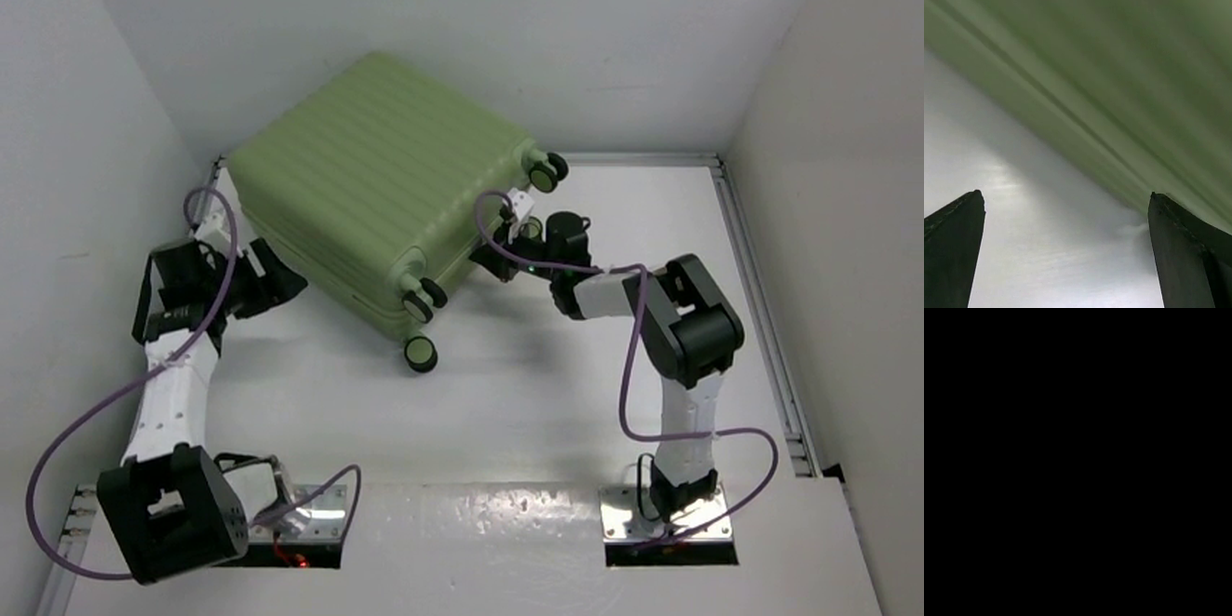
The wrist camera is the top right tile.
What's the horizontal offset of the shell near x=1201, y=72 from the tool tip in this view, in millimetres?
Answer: Relative to the jaws, the side-to-side position of the shell near x=1201, y=72 is 56 mm to the right.
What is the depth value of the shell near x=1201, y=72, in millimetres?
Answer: The shell near x=1201, y=72 is at a depth of 150 mm.
